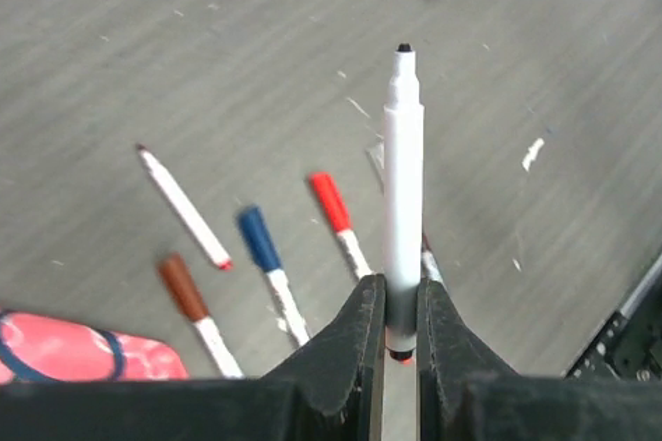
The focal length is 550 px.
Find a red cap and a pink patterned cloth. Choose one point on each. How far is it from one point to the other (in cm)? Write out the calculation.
Red cap: at (324, 186), depth ≈ 35.6 cm
Pink patterned cloth: at (66, 350), depth ≈ 27.9 cm
Difference in the image plane ≈ 15.2 cm
Depth difference = 35.6 - 27.9 = 7.7 cm
Straight-line distance = √(difference in the image plane² + depth difference²) = √(15.2² + 7.7²) = 17.0 cm
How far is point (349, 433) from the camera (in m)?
0.075
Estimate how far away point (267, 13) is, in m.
0.357
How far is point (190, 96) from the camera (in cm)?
33.3
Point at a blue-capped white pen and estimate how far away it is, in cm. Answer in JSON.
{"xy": [253, 225], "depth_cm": 33.5}
